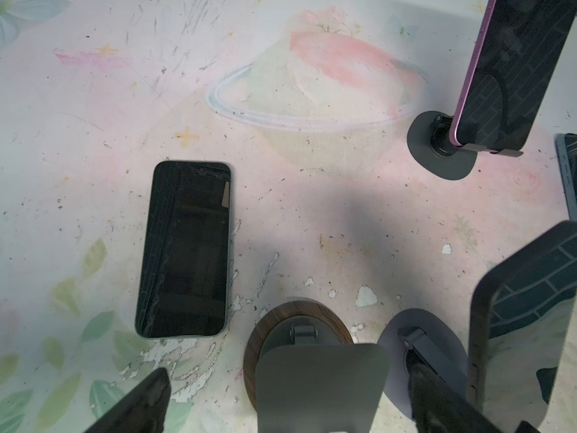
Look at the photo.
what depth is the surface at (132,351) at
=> About 0.187 metres
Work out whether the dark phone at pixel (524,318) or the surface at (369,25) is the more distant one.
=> The surface at (369,25)
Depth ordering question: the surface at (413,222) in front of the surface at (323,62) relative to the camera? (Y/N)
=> Y
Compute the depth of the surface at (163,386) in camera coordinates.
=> About 0.082 metres
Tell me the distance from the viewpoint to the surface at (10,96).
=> About 0.253 metres
